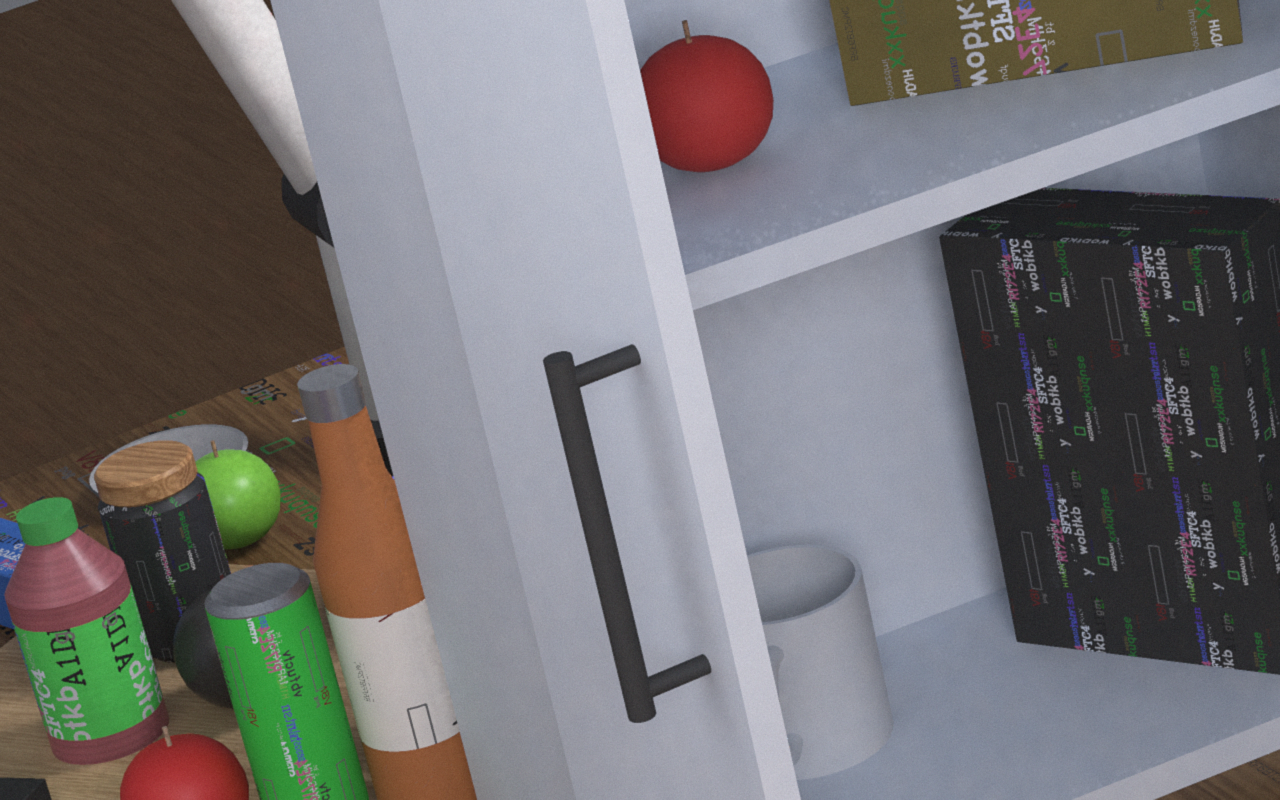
Please tell me the depth of the bottle at (82, 640) as seen from the camera.

2.05 metres

What is the depth value of the mug at (822, 656)?

1.85 metres

Given 1.4 metres, is the jar at (161, 533) nearer the camera than that? Reply YES or NO.

NO

How far away from the viewer does the spot at (765, 86) sit?

1.74 metres

How far from the camera would you say the spot at (53, 724) is?

2.08 metres

distance from camera to the spot at (1270, 148)?

1.90 metres

